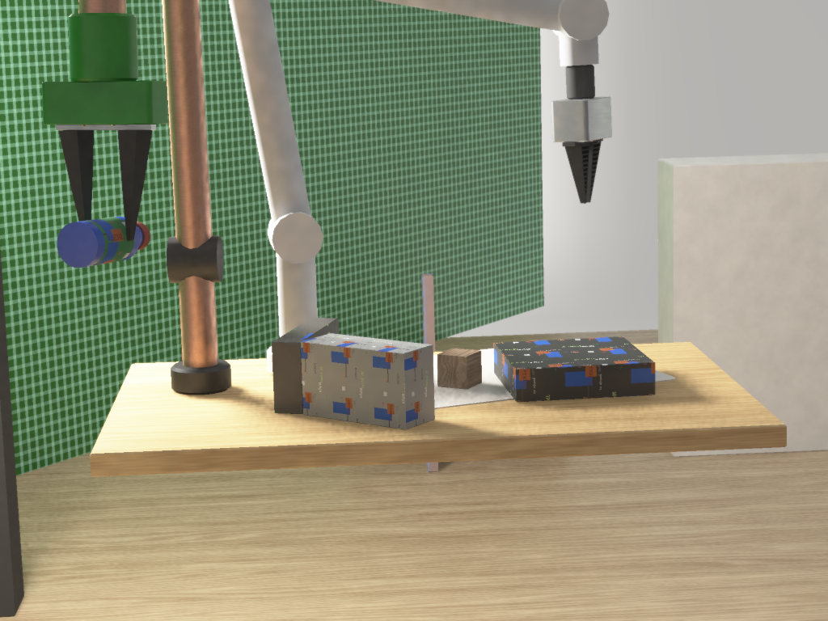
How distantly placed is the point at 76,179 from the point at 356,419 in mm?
538

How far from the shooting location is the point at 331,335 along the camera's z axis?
225.1 centimetres

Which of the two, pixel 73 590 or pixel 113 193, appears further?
pixel 113 193

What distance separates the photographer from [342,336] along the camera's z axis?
7.343 feet

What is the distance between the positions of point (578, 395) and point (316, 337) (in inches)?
13.67

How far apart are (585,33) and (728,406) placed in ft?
1.881

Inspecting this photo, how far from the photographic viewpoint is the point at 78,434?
5323 millimetres

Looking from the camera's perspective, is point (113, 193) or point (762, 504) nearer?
point (762, 504)

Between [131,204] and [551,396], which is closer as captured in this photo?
[131,204]

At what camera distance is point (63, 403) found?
5.258m

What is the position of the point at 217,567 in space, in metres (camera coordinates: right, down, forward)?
(-0.476, 0.621, 4.244)

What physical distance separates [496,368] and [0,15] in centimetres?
296.5

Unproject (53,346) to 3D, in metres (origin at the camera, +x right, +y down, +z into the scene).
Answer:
(-1.069, 0.107, 5.207)

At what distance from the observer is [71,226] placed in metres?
1.755

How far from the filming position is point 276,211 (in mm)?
2424

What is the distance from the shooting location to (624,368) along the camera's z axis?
2.270 meters

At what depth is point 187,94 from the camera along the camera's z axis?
229.5 centimetres

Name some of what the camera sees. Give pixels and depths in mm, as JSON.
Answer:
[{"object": "box", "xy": [368, 380], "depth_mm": 2162}]
